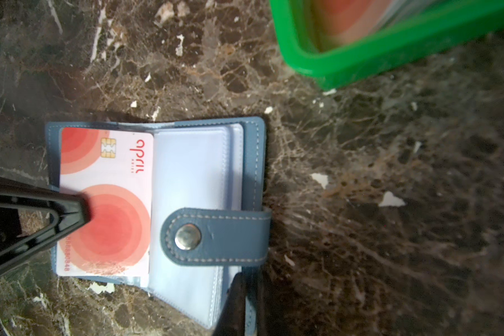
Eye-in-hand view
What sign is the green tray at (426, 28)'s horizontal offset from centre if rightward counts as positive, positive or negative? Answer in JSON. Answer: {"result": "positive"}
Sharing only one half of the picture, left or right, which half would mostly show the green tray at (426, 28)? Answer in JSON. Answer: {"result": "right"}
